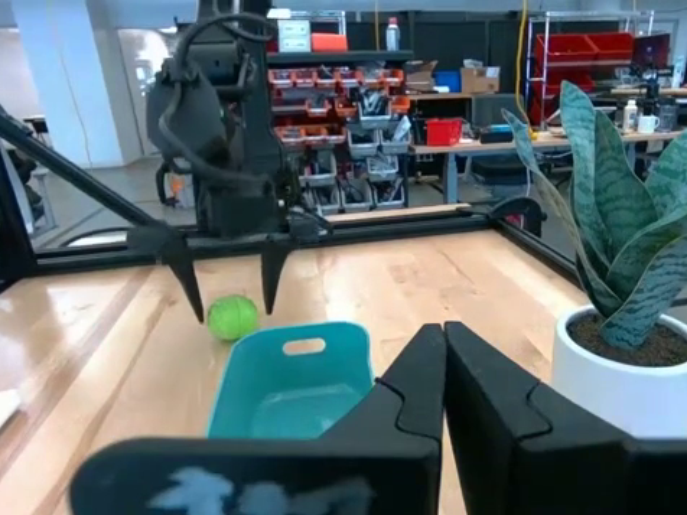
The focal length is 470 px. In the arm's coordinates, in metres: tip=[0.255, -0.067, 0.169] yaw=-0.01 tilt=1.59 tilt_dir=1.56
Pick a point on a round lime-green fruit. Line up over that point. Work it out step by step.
Round lime-green fruit: at (230, 316)
Going straight down, the gripper lands: below the image
Offset right in the image ~ -0.182 m
Offset up in the image ~ 0.324 m
Image right, in the arm's axes = (cos(yaw), sin(yaw)) = (cos(-0.01), sin(-0.01)) = (1.000, -0.010)
Image up, in the arm's axes = (-sin(yaw), cos(yaw)) = (0.010, 1.000)
Move = offset right * image right + offset up * image up = -0.182 * (1.000, -0.010) + 0.324 * (0.010, 1.000) = (-0.179, 0.326) m
New position = tip + move = (0.255, -0.067) + (-0.179, 0.326) = (0.076, 0.259) m
Distance to move = sqrt((-0.179)**2 + 0.326**2) = 0.372 m
Lined up before moving (within 0.02 m)? 0.372 >= 0.02, so no
